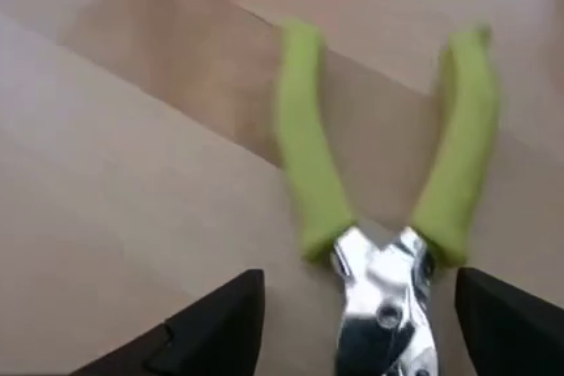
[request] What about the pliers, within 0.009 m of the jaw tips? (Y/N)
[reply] N
